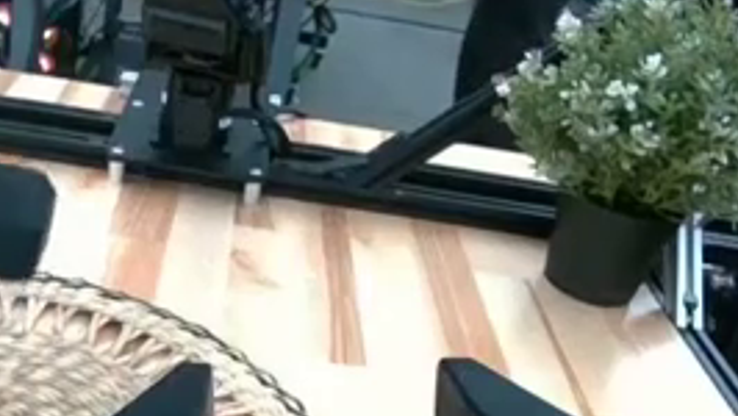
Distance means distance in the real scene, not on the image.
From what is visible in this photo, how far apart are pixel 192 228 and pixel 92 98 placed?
23.1 cm

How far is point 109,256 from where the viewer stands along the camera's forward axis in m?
0.577

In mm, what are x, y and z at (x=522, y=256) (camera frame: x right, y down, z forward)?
(115, 38, 708)

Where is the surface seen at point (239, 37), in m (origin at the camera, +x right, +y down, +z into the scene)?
(-0.094, -0.122, 0.645)

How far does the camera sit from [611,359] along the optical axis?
60.0 cm

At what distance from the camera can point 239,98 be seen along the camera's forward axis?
716 mm

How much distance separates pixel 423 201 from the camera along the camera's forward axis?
0.726 metres

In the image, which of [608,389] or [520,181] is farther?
[520,181]

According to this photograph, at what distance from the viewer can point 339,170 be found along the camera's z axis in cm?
72.1

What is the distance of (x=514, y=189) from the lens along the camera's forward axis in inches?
30.49

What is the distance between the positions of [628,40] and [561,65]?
49mm

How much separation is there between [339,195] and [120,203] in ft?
0.565

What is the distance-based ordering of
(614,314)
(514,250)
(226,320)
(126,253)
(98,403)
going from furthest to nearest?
1. (514,250)
2. (614,314)
3. (126,253)
4. (226,320)
5. (98,403)

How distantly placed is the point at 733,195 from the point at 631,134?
0.235 ft

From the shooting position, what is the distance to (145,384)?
46.3 centimetres

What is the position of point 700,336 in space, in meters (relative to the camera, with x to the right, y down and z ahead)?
(0.225, 0.090, 0.649)

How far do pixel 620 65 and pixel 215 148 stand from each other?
0.306 metres

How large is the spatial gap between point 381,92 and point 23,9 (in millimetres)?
1477

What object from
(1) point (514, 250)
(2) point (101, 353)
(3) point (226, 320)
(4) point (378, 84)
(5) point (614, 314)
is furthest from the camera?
(4) point (378, 84)

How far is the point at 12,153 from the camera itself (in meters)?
0.676

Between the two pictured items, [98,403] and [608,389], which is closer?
[98,403]

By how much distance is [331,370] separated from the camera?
0.520 meters

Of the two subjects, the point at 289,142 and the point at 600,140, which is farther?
the point at 289,142
